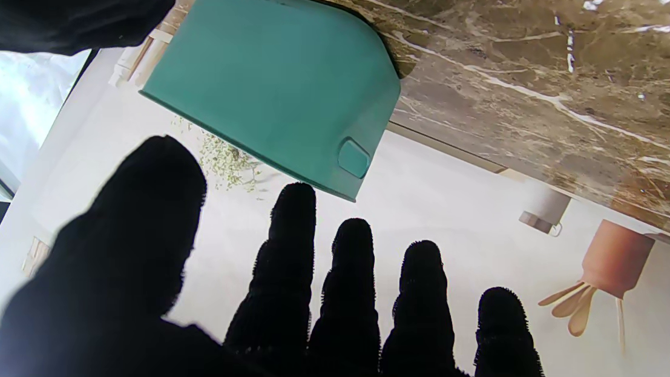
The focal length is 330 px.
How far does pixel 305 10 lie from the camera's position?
0.29 m

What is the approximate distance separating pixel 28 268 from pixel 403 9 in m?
1.21

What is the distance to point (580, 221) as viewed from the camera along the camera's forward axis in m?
0.53

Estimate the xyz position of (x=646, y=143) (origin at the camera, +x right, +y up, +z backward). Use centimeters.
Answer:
(24.4, 3.5, -26.3)

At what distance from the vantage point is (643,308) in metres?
0.48

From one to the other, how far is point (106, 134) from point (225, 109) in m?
0.86

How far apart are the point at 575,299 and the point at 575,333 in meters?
0.05

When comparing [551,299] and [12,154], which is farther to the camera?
[12,154]

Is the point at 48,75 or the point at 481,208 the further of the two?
the point at 48,75

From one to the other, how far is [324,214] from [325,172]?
0.39 metres

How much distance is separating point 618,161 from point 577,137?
0.05 metres

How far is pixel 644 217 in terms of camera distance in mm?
423

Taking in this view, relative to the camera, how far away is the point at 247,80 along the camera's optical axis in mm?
290

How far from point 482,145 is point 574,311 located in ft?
0.98

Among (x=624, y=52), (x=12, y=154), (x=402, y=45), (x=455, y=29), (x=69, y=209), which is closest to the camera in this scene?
(x=624, y=52)

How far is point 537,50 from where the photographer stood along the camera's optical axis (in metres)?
0.22

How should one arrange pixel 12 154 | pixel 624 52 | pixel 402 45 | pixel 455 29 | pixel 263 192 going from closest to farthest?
pixel 624 52, pixel 455 29, pixel 402 45, pixel 263 192, pixel 12 154

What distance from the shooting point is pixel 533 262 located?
0.54m

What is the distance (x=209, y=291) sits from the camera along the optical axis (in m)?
0.74

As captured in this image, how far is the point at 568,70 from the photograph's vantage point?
0.22 m

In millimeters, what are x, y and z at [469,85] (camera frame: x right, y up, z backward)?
(126, 96, -314)

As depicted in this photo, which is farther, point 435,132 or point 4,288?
point 4,288

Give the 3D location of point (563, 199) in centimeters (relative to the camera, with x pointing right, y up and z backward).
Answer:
(36.7, -1.8, -54.1)
